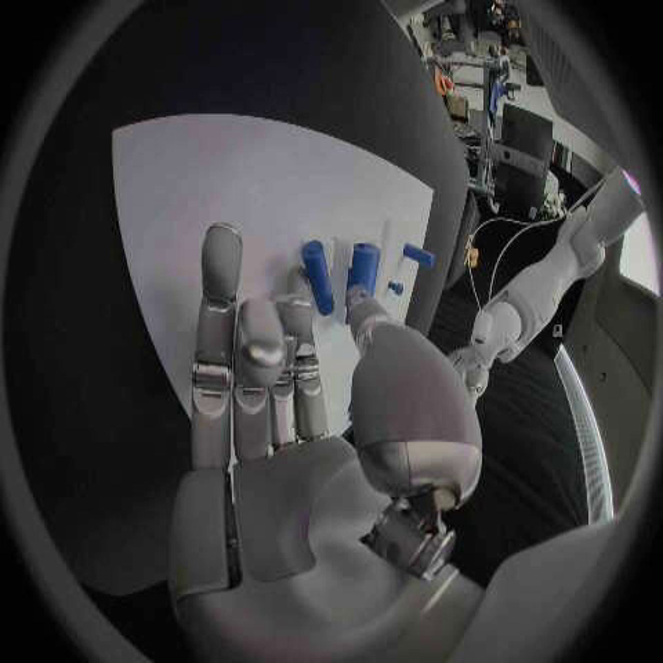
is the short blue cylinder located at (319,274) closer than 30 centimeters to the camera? yes
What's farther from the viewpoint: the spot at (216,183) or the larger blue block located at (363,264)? Given the spot at (216,183) and the larger blue block located at (363,264), the farther one from the lens is the larger blue block located at (363,264).
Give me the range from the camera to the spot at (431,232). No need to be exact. The picture puts the spot at (431,232) at a depth of 33 centimeters.
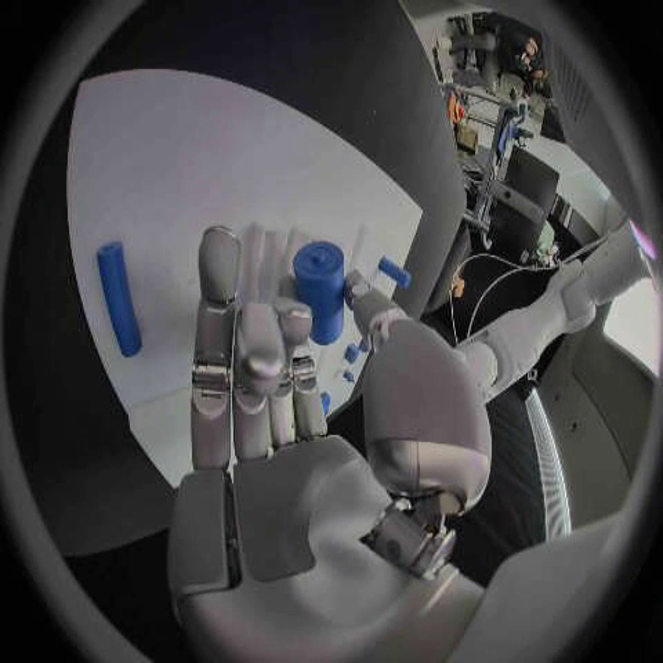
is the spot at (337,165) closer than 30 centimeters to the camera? yes
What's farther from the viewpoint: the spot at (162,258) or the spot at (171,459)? Given the spot at (162,258) and the spot at (171,459), the farther one from the lens is the spot at (171,459).
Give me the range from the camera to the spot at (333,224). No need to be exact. The picture puts the spot at (333,224) at a depth of 15 centimeters.
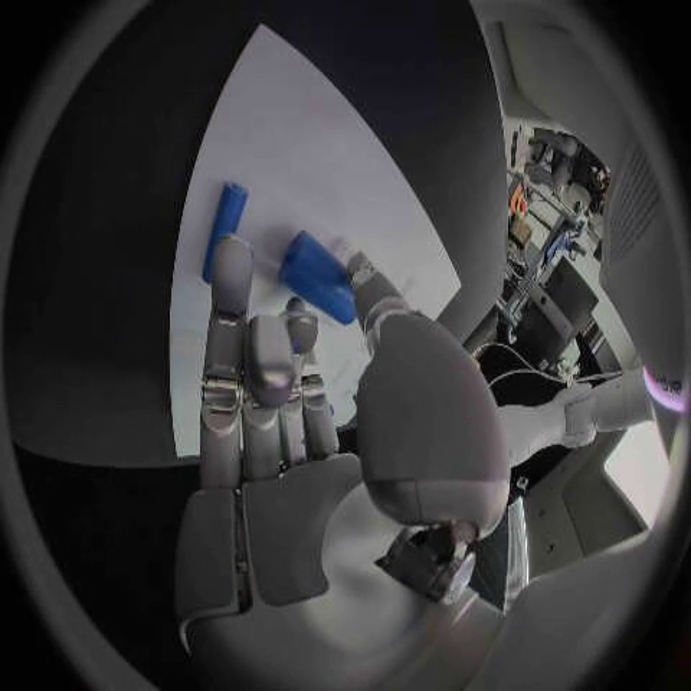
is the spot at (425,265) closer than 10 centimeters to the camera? no
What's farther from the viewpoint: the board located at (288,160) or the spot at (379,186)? Given the board located at (288,160) and the spot at (379,186), the farther one from the lens is the spot at (379,186).
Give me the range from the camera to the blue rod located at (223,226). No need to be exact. The picture puts the blue rod located at (223,226) at a depth of 9 centimeters.
